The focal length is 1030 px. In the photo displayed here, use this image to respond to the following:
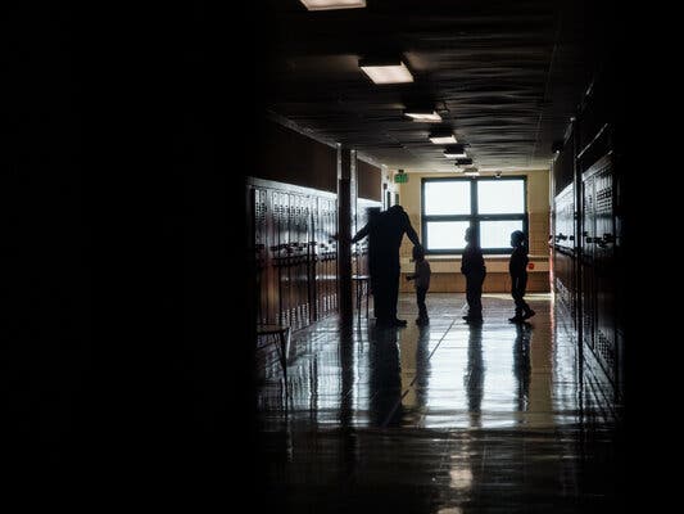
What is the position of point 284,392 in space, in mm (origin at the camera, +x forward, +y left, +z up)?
(6996, 390, -915)

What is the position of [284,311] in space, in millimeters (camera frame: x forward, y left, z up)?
(10711, 598, -565)

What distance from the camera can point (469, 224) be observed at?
67.4 feet

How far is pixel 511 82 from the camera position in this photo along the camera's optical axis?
8.24 metres

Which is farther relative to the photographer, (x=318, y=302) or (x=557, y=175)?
(x=557, y=175)

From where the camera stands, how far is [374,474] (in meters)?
4.49

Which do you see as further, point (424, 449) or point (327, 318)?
point (327, 318)

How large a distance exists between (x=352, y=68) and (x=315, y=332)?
4.62 meters

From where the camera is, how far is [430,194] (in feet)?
67.9

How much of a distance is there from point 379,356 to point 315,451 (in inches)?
160

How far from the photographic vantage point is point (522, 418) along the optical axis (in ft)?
19.1

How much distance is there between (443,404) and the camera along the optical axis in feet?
21.0

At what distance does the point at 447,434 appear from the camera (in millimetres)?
5359

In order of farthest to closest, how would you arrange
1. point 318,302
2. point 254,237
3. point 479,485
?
1. point 318,302
2. point 254,237
3. point 479,485

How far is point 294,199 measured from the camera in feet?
36.9

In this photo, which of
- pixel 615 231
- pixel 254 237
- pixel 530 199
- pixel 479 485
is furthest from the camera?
pixel 530 199

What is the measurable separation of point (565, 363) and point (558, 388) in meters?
1.49

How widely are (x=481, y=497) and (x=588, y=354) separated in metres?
5.00

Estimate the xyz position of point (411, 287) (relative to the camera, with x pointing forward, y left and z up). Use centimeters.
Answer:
(2084, -140, -61)

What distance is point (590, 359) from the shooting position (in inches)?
335

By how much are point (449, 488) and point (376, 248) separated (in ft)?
24.9

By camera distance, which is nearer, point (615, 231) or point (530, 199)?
point (615, 231)

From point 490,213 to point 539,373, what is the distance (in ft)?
42.4
